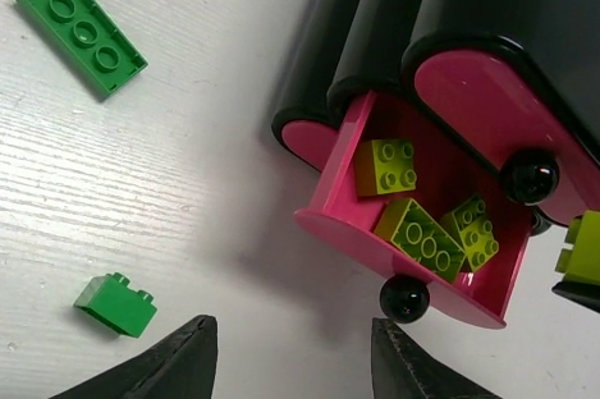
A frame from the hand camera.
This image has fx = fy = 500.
Prompt: Is the yellow-green lego at (596, 234) positioned less than 90 millimetres from the arm's fingertips?
Response: no

Prompt: How far do I need to slide sideways to line up with the dark green lego at (56, 1)?
Response: left 133 millimetres

Prompt: How far past the fingertips, in the pointing direction, is the dark green lego at (56, 1)?
Response: approx. 199 millimetres

